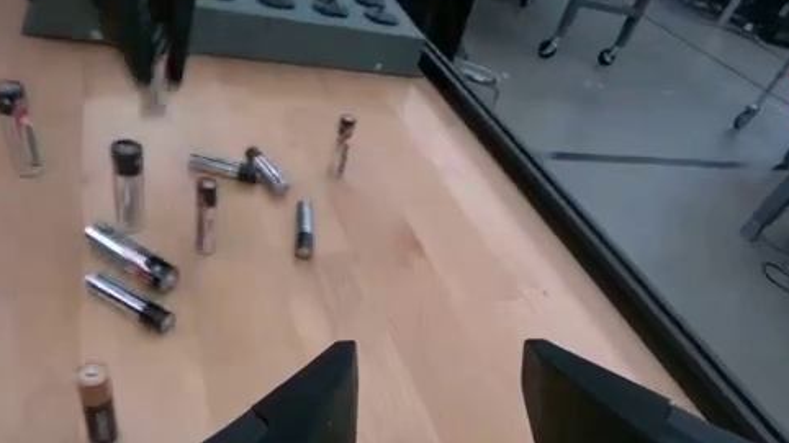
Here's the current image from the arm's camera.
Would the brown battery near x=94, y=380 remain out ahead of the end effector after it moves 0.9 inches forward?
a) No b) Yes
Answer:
b) Yes
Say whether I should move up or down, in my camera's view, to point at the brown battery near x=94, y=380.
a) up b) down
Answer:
b) down
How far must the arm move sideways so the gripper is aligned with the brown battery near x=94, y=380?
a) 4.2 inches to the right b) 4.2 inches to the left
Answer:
b) 4.2 inches to the left
